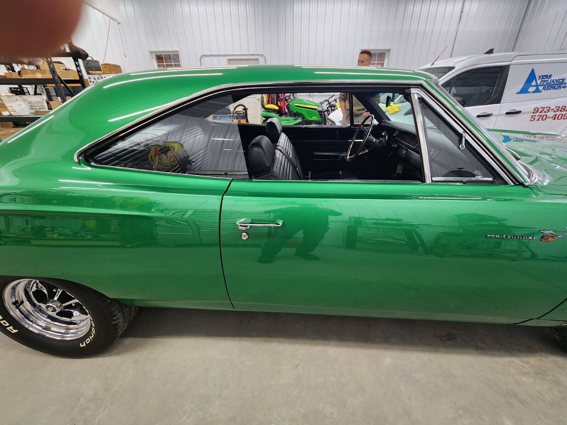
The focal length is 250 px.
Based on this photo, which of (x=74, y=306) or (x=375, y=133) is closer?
(x=74, y=306)

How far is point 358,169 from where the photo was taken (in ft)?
7.42

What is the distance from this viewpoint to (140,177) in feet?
3.70

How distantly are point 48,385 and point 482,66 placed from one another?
5654mm

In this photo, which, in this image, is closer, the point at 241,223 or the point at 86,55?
the point at 241,223

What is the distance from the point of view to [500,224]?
1044 mm

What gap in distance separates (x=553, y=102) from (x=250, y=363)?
5252 mm

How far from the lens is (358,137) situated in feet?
7.94

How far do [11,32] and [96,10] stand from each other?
0.22 metres

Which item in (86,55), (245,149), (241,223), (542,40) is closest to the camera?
(241,223)

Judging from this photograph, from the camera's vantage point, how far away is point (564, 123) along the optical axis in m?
3.76

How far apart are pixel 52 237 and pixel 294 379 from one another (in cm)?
133

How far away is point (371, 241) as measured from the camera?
1.09 meters

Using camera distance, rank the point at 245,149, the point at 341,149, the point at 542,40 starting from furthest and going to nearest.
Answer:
the point at 542,40 → the point at 341,149 → the point at 245,149

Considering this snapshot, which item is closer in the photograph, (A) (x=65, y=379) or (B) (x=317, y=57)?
(A) (x=65, y=379)

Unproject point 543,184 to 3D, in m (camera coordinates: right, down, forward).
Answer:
(1.16, -0.12, 1.13)

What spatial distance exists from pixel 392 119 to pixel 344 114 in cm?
61

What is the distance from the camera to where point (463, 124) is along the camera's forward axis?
3.66ft

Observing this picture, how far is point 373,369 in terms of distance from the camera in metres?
1.39

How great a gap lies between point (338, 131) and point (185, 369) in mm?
2259

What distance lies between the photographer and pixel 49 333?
145 cm

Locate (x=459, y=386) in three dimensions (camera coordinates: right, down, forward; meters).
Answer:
(0.90, 0.90, 1.31)

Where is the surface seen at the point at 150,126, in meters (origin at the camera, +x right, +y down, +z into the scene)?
(-0.60, -0.39, 1.16)
